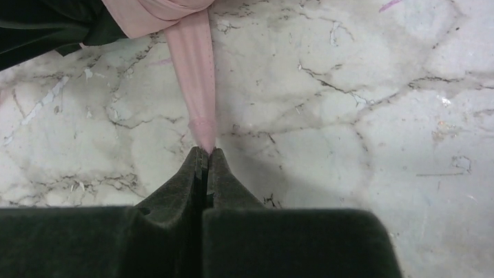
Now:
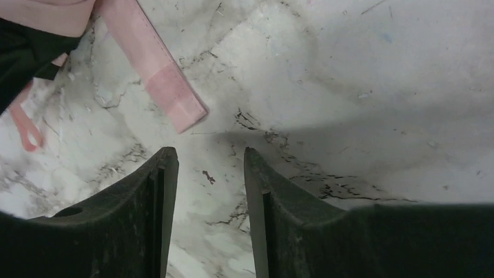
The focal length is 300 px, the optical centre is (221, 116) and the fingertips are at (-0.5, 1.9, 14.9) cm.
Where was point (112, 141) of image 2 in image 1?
[100, 158]
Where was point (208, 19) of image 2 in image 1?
[283, 109]
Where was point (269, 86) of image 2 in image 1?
[312, 190]
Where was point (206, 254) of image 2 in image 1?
out of view
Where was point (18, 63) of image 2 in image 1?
[59, 33]
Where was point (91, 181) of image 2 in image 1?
[40, 183]
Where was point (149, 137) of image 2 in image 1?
[153, 175]
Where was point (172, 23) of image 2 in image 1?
[245, 93]
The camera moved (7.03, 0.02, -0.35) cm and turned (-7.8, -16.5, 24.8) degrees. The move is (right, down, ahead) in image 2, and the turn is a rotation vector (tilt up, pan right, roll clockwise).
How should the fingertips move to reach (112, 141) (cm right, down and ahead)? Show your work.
Same point in image 1: (100, 158)
Lens distortion: small
With the camera's turn undone = (100, 158) rotated by (7.8, 16.5, -24.8) degrees = (209, 142)
Disparity in x = 209 - 112 = 97 px
Pixels from centre = 209 - 221 = -12 px
Depth = (focal length · move right - pixels from centre · move ahead) / disparity = (300 · 7.03 - (-12) · (-0.35)) / 97 = (2109 - 4.2) / 97 = 2104.8 / 97 = 21.7 cm
Right of the camera = (x - centre x) · depth / focal length = (112 - 221) · 21.7 / 300 = -7.9 cm
Down from the camera = (y - centre y) · depth / focal length = (141 - 116) · 21.7 / 300 = 1.8 cm
Offset = (right, down, depth) - fingertips = (-7.9, 1.8, 21.7) - (-0.5, 1.9, 14.9) = (-7.4, -0.1, 6.8) cm
Would the fingertips close on that exact spot? no
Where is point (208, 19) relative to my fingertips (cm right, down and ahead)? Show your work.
Same point in image 1: (283, 109)
Lens distortion: small
With the camera's turn undone = (283, 109) rotated by (7.8, 16.5, -24.8) degrees = (361, 17)
Disparity in x = 361 - 208 = 153 px
Pixels from centre = 361 - 221 = 140 px
Depth = (focal length · move right - pixels from centre · move ahead) / disparity = (300 · 7.03 - 140 · (-0.35)) / 153 = (2109 - (-49)) / 153 = 2158 / 153 = 14.1 cm
Right of the camera = (x - centre x) · depth / focal length = (208 - 221) · 14.1 / 300 = -0.6 cm
Down from the camera = (y - centre y) · depth / focal length = (19 - 116) · 14.1 / 300 = -4.6 cm
Offset = (right, down, depth) - fingertips = (-0.6, -4.6, 14.1) - (-0.5, 1.9, 14.9) = (-0.1, -6.5, -0.8) cm
Would the fingertips close on that exact spot? no
